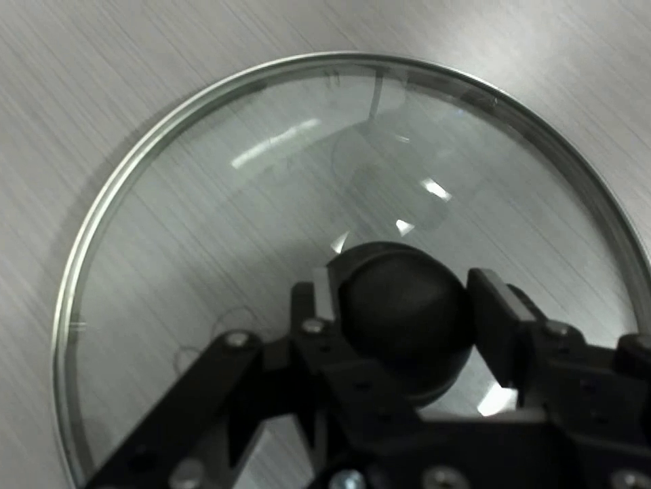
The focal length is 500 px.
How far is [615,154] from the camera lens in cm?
24.3

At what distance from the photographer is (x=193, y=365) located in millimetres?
108

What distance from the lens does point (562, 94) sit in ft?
0.81

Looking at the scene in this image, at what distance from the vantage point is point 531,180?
0.748 ft

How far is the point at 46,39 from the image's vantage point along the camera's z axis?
22.7cm

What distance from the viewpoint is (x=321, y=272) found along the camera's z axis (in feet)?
0.53

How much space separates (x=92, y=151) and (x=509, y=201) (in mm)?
187

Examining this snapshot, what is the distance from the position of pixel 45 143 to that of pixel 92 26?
2.42 inches

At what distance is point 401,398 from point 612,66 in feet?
0.78

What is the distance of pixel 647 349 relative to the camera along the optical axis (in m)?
0.12

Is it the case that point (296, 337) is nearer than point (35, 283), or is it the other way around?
point (296, 337)

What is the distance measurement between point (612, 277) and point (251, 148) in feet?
0.55

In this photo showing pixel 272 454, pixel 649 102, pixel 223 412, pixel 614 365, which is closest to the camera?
pixel 223 412

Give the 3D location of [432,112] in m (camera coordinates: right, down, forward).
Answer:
(0.049, -0.061, 0.231)

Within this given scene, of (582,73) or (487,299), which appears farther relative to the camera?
(582,73)

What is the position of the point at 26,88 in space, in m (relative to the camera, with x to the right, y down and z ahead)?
(-0.135, -0.070, 0.221)

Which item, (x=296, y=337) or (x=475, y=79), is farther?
(x=475, y=79)

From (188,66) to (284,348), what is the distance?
161 millimetres

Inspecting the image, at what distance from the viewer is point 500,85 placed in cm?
24.5

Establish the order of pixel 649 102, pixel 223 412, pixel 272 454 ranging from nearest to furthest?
pixel 223 412 < pixel 272 454 < pixel 649 102

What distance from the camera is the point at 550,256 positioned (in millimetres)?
223

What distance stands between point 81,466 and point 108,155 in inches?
5.00

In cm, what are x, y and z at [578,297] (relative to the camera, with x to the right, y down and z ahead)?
(11.0, 2.3, 22.0)
